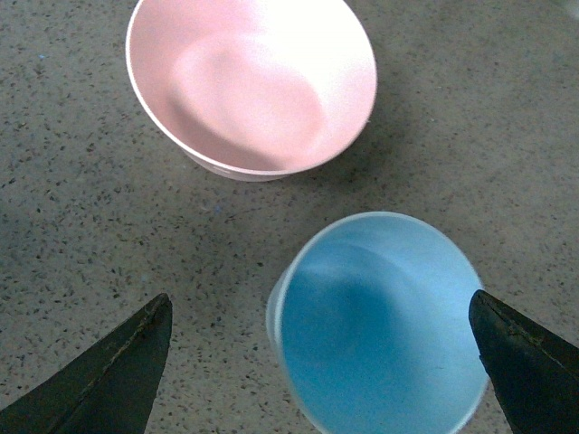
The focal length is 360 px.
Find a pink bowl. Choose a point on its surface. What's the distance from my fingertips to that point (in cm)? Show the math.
Where the fingertips would meet: at (318, 302), depth ≈ 10.0 cm
Pink bowl: at (260, 86), depth ≈ 21.6 cm
Ahead = object depth − fingertip depth = 21.6 − 10.0 = 11.6 cm
Right of the fingertips ≈ -2.6 cm
Down from the fingertips ≈ -10.4 cm
Total distance = √(ahead² + right² + down²) = √(11.6² + (-2.6)² + (-10.4)²) = 15.8 cm
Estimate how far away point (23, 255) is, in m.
0.167
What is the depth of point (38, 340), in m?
0.160
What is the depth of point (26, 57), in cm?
19.0
